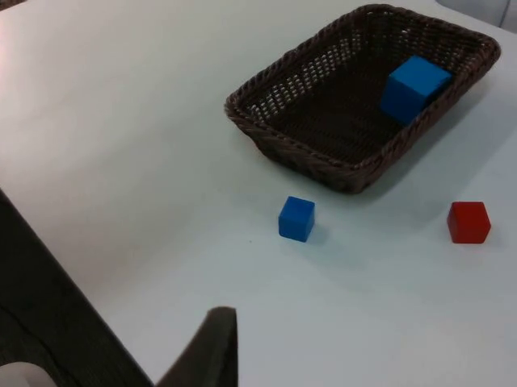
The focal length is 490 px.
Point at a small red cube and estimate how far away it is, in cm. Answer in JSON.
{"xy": [468, 221], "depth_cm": 45.3}
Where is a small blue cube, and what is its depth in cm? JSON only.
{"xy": [296, 218], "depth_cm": 46.1}
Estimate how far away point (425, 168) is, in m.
0.537
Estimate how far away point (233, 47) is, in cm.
71.9
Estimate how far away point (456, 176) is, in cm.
52.7
